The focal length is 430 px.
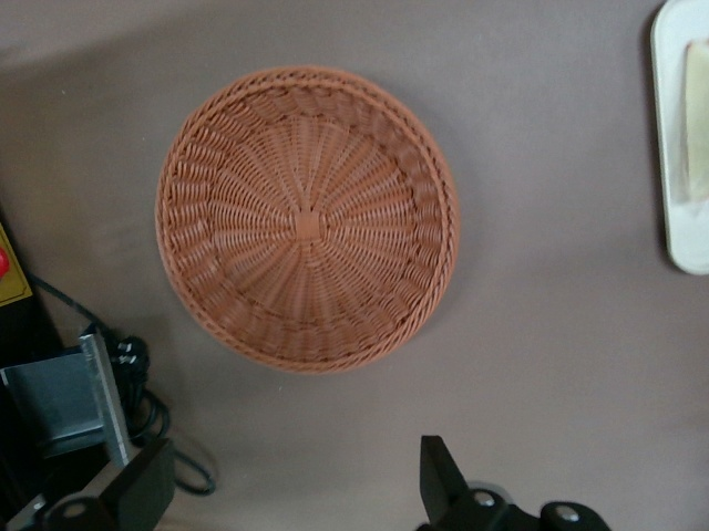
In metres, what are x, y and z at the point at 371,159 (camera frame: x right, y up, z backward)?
(0.014, 0.111, -0.431)

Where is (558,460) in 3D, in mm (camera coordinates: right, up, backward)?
(238, -225, -505)

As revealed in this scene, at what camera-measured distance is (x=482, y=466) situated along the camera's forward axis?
51.5 cm

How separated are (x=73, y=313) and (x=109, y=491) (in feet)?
1.584

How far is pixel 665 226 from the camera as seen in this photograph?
43.4 cm

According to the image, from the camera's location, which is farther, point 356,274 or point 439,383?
point 439,383

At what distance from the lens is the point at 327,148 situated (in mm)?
433

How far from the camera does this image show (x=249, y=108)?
0.405 m

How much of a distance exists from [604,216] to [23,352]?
0.647 meters

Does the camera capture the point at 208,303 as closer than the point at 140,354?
Yes

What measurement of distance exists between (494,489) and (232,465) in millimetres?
327

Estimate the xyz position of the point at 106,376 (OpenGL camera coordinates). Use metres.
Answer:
(-0.256, -0.108, -0.436)

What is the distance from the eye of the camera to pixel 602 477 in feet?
1.659

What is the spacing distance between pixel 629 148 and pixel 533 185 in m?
0.097

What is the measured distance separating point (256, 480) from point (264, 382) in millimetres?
140

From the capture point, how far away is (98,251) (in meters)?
0.489

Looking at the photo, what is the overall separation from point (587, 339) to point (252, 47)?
0.467 metres

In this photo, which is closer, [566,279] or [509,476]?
[566,279]

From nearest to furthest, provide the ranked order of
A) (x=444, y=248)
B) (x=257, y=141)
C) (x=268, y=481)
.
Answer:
1. (x=444, y=248)
2. (x=257, y=141)
3. (x=268, y=481)

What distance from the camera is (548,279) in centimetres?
45.6

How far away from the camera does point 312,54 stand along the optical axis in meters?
0.424

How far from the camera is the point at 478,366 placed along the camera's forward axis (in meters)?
0.485

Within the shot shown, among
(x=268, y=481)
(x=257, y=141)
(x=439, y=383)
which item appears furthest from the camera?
(x=268, y=481)
